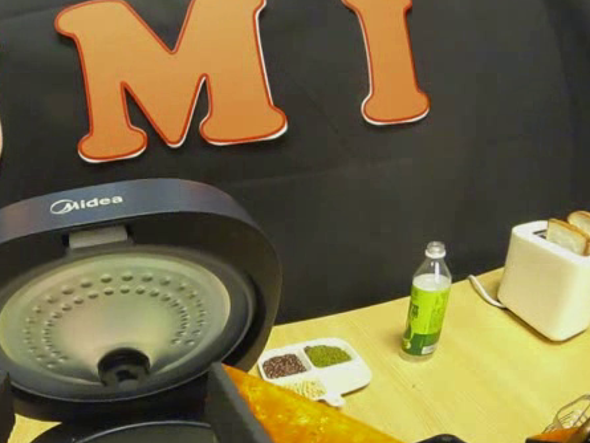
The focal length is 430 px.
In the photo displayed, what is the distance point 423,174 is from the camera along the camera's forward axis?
836 mm

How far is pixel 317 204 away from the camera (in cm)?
78.2

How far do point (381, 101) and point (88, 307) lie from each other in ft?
2.21

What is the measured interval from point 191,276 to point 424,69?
714 mm

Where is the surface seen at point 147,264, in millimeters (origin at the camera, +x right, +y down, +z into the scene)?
(-87, 30, 241)

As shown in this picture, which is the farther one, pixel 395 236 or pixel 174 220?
pixel 395 236

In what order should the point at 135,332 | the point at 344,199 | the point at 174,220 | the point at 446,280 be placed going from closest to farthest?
the point at 174,220 → the point at 135,332 → the point at 446,280 → the point at 344,199

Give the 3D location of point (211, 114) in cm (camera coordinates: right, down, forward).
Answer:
(-13.0, -19.8, 66.9)

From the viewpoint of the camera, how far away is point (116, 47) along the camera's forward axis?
1.923ft

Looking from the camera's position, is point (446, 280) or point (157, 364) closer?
point (157, 364)

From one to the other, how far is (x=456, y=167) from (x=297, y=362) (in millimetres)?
541

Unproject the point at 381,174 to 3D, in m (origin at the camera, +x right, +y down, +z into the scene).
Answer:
(0.170, -0.095, 0.801)

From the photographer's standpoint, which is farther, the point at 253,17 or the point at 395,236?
the point at 395,236

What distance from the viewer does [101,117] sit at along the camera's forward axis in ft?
2.03

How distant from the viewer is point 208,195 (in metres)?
0.24

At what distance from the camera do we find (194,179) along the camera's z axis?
2.305ft

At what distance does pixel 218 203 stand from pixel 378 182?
613 millimetres

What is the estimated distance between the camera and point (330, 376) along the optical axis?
626 millimetres

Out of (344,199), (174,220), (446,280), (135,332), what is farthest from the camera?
(344,199)

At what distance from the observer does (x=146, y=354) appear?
1.017 ft

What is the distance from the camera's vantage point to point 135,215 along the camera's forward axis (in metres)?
0.20

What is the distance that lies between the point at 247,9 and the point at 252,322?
573mm

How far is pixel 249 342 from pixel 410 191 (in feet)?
1.96
